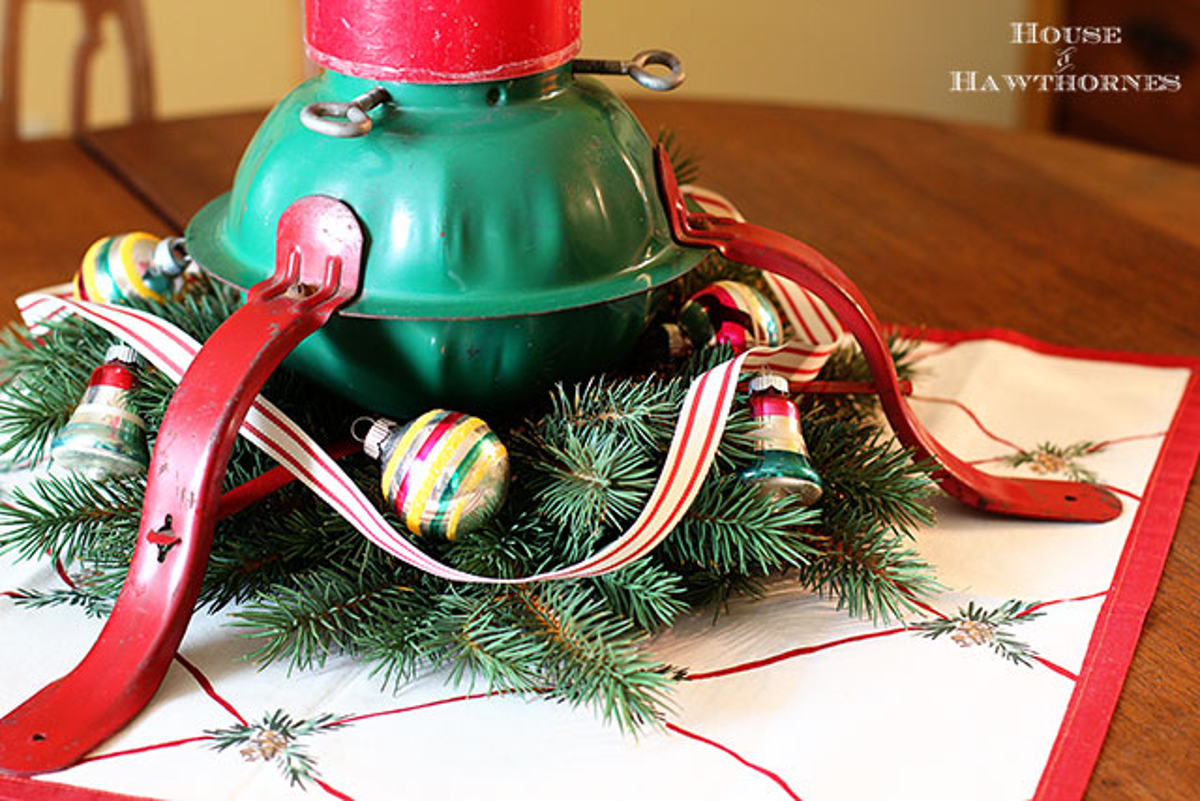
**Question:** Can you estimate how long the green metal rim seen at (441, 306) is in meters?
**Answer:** 0.215

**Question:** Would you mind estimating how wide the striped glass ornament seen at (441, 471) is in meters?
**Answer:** 0.053

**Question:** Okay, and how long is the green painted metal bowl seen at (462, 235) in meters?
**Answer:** 0.219

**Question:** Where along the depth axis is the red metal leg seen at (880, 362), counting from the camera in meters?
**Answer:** 0.991

